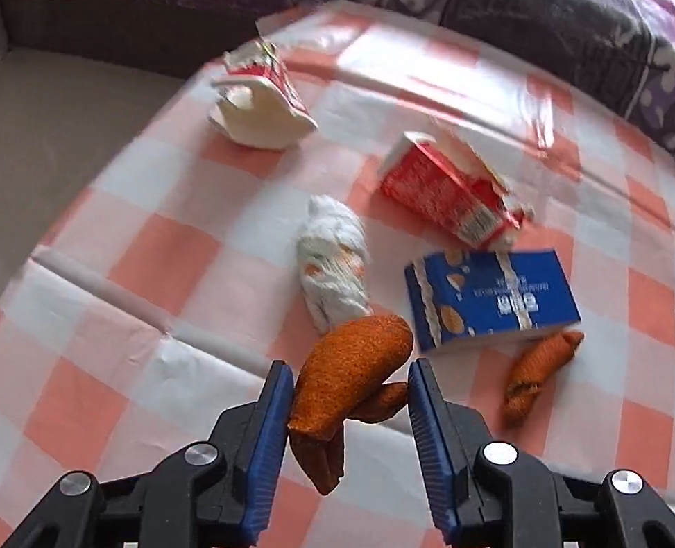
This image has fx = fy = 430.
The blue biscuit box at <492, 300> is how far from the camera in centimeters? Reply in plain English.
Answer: The range from the camera to the blue biscuit box at <492, 300> is 23.9 cm.
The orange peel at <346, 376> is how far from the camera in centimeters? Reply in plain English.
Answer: The range from the camera to the orange peel at <346, 376> is 11.1 cm.
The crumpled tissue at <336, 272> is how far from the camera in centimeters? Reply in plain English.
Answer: The range from the camera to the crumpled tissue at <336, 272> is 22.7 cm.
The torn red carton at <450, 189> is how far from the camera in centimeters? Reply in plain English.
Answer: The range from the camera to the torn red carton at <450, 189> is 25.1 cm.
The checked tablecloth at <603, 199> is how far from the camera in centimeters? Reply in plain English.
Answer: The range from the camera to the checked tablecloth at <603, 199> is 31.0 cm.
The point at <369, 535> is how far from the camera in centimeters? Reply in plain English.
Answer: The range from the camera to the point at <369, 535> is 18.6 cm.
